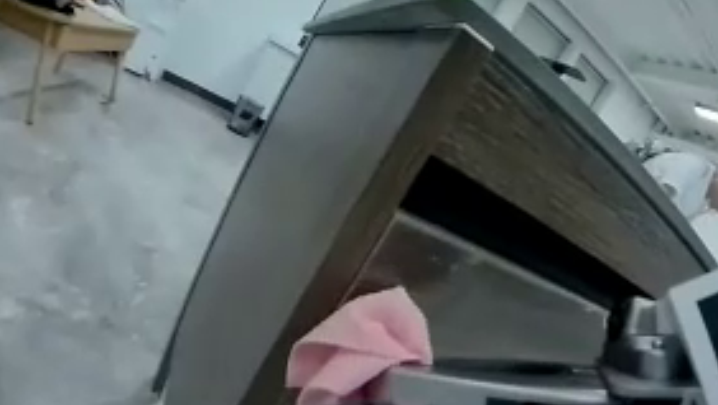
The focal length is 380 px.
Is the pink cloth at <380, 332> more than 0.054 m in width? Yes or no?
No.

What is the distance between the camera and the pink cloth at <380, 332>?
Looking through the camera, the pink cloth at <380, 332> is about 0.168 m away.

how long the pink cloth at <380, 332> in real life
In real life, the pink cloth at <380, 332> is about 0.069 m long.

